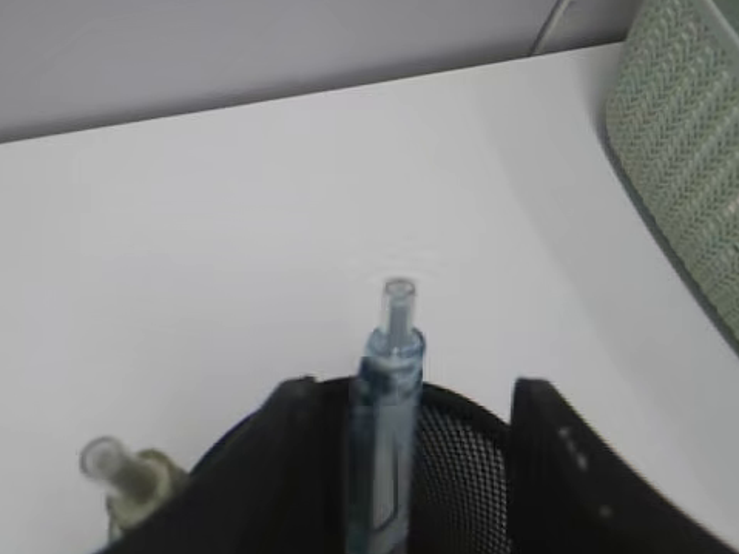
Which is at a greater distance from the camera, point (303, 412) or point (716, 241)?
Point (716, 241)
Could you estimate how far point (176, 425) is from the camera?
About 23.7 cm
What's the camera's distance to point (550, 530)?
About 9.5 cm
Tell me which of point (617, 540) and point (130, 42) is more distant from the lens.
Point (130, 42)
